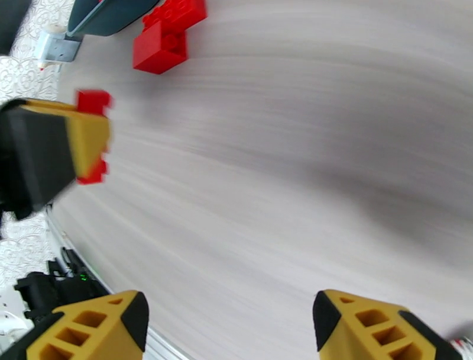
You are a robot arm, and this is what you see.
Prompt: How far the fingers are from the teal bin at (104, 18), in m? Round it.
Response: About 0.29 m.

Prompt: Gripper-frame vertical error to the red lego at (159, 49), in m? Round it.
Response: Up by 0.10 m.

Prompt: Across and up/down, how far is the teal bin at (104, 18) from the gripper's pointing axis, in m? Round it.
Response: Left by 0.14 m; up by 0.15 m.

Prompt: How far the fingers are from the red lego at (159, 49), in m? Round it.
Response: About 0.18 m.

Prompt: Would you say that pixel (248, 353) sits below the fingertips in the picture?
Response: Yes.

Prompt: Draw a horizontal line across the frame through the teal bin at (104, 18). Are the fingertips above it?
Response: No.

